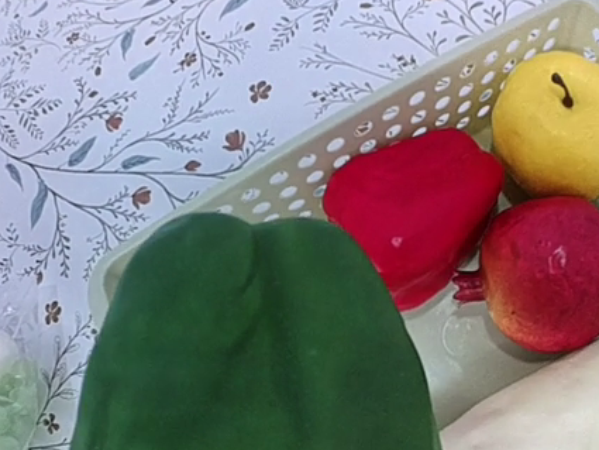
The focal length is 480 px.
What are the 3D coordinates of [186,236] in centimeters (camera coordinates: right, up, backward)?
(-2.0, -0.2, -8.2)

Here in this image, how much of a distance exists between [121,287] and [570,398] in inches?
6.97

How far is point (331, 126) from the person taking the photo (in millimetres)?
202

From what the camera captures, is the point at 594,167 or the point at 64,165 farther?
the point at 64,165

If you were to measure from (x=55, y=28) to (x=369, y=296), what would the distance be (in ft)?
1.511

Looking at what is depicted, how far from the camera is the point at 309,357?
7.0cm

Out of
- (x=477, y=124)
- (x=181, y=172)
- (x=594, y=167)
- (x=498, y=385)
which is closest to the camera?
(x=594, y=167)

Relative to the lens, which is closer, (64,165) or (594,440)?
(594,440)

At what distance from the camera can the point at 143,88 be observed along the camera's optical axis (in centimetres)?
34.8

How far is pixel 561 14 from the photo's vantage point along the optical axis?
0.678 feet

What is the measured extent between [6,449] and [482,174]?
12.17 inches

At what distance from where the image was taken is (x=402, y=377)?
0.237ft

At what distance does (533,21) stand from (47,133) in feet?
1.189

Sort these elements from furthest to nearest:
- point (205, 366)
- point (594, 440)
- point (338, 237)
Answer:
point (594, 440) → point (338, 237) → point (205, 366)

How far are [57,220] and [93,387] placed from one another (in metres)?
0.303

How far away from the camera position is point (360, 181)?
21.5cm

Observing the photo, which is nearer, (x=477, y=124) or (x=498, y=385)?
(x=498, y=385)

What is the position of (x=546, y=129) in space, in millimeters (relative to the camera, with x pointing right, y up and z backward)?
(114, 45, -200)

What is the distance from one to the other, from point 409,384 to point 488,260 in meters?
0.148

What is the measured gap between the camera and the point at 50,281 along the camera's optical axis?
314mm

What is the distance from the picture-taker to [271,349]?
71mm

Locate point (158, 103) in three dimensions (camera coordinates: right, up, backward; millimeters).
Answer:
(-103, 91, -338)

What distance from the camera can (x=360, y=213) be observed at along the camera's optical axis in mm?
206
